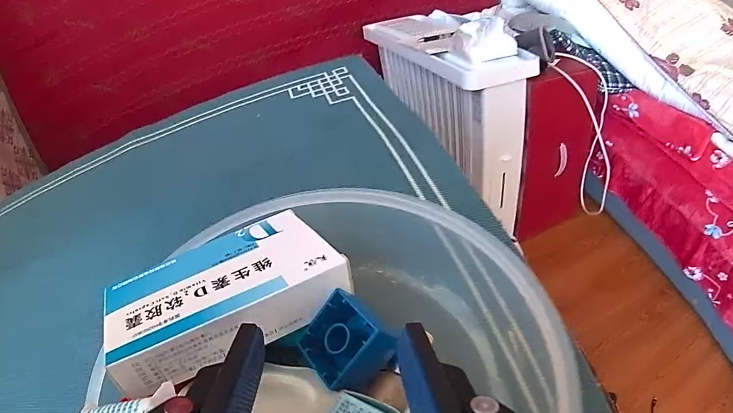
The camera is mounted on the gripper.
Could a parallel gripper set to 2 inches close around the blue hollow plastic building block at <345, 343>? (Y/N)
Y.
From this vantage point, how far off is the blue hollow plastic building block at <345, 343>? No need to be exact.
6 inches or so.
